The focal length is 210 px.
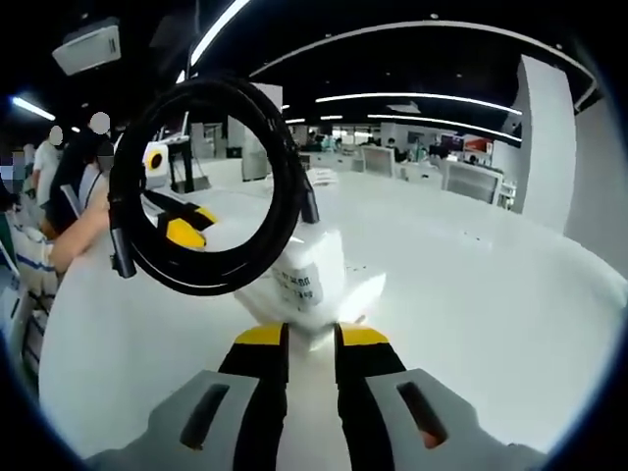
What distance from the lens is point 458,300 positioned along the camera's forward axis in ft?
0.574

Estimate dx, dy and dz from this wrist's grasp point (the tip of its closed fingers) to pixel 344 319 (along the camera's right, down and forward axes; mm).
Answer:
(12, 4, 11)

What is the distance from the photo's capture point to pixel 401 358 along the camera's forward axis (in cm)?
12.2

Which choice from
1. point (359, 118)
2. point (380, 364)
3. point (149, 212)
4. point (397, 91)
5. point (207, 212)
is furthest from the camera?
point (359, 118)

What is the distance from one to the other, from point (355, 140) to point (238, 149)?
113.77 inches

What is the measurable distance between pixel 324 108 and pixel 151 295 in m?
5.604

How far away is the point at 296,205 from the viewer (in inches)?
3.65

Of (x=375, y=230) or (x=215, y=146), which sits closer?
(x=375, y=230)

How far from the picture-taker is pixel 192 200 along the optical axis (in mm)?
498

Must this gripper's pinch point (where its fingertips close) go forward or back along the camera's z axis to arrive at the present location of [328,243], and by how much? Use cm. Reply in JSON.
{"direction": "back", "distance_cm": 2.0}

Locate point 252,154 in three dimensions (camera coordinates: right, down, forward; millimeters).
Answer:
(-1383, -1873, 4435)

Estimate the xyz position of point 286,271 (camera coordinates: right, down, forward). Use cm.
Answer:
(-1.4, 1.9, 10.9)

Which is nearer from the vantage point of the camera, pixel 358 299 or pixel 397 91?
pixel 358 299

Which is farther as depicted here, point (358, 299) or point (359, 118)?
point (359, 118)

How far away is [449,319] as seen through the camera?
0.153 metres

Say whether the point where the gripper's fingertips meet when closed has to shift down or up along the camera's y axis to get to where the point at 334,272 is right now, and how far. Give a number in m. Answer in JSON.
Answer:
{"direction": "up", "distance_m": 0.034}

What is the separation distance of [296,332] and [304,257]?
0.069 meters

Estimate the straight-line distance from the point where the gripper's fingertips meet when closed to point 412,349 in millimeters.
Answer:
73

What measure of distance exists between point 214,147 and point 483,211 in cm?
594.2

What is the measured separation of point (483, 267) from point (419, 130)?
5.210 metres

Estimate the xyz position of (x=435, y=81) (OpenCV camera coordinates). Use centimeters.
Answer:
(239.7, -299.9, 269.2)

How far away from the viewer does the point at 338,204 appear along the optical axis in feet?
1.543

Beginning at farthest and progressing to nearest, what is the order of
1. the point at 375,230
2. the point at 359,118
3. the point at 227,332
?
1. the point at 359,118
2. the point at 375,230
3. the point at 227,332

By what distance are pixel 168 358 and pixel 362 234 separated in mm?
300

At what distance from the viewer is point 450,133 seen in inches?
148.23

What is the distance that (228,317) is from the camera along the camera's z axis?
0.154 m

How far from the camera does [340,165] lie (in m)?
2.763
